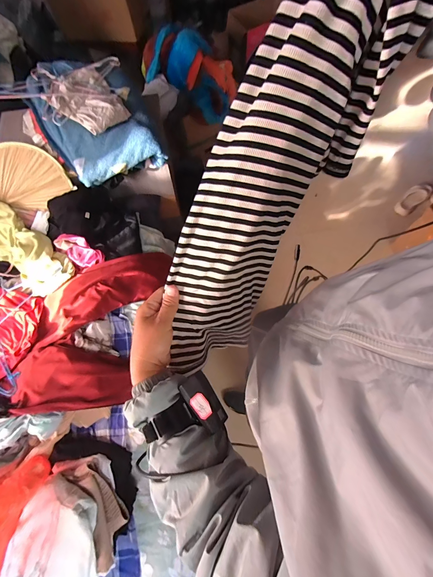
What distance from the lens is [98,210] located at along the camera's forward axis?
983mm

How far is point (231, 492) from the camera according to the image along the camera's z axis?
0.912 ft

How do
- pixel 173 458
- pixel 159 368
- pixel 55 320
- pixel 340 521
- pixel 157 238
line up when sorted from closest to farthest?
1. pixel 340 521
2. pixel 173 458
3. pixel 159 368
4. pixel 55 320
5. pixel 157 238

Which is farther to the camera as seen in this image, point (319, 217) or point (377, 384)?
point (319, 217)

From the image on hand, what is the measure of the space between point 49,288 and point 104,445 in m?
0.569

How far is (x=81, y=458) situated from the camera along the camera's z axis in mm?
795

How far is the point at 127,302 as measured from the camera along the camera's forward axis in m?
0.961

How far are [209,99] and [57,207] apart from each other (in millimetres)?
991

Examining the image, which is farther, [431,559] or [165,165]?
[165,165]

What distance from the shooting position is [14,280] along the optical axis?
96.8 cm

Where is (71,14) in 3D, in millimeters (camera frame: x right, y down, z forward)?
(-803, -1517, 1438)

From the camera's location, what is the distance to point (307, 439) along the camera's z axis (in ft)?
0.764

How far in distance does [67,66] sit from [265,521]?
1288mm

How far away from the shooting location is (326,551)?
17.0 centimetres

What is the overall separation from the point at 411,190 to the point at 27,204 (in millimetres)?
2044

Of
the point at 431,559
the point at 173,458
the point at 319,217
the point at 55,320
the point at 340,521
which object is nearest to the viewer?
the point at 431,559

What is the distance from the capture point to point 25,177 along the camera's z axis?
0.923 meters

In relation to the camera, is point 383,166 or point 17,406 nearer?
point 17,406

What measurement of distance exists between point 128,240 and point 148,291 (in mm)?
211

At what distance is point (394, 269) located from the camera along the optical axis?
0.895 ft

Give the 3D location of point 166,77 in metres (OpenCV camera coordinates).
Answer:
(-0.257, -1.079, 1.326)

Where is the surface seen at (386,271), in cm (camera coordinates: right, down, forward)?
(18.2, -1.9, 27.9)

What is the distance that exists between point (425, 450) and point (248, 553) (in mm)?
189
